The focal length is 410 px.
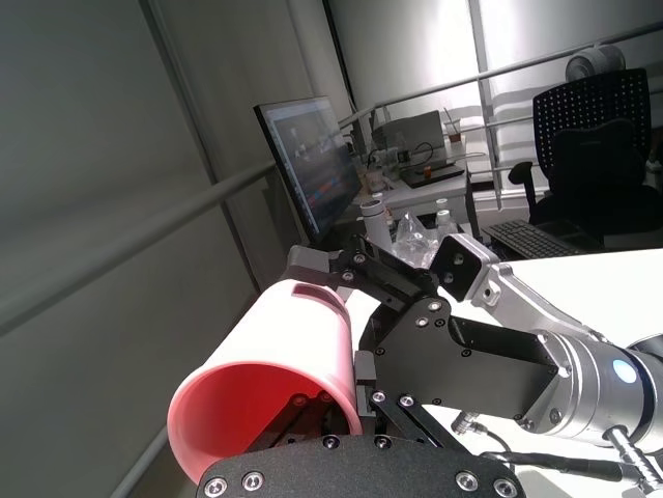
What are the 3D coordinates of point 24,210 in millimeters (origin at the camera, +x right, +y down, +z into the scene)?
(-576, -72, 762)

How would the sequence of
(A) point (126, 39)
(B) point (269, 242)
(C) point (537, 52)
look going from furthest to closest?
(C) point (537, 52)
(B) point (269, 242)
(A) point (126, 39)

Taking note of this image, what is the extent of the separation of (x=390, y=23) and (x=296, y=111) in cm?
216.3

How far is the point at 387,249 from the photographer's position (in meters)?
1.18

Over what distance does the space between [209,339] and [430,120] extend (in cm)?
159.1

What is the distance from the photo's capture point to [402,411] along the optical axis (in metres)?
0.13

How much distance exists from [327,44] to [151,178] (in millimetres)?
2335

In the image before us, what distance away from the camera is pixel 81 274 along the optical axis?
0.61 metres

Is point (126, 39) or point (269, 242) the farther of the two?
point (269, 242)

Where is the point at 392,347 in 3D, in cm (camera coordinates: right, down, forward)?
(3.3, 5.1, 20.8)

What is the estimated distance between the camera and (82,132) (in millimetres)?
908

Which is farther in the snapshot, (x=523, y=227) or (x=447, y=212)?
(x=523, y=227)

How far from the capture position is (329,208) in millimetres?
1193

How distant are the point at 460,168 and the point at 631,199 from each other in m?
0.82

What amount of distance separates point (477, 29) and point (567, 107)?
1090 millimetres

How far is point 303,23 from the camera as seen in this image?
2.49m

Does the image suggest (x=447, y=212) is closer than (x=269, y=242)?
Yes

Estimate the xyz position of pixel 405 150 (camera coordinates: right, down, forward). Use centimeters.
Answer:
(39.0, -49.1, 204.7)

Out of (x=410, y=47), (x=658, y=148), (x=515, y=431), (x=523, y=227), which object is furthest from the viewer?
(x=410, y=47)

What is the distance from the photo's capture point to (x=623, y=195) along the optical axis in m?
1.86

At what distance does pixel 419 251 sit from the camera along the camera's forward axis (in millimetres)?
1150

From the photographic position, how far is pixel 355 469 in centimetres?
10.2

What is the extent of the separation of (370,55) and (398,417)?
3.26 metres
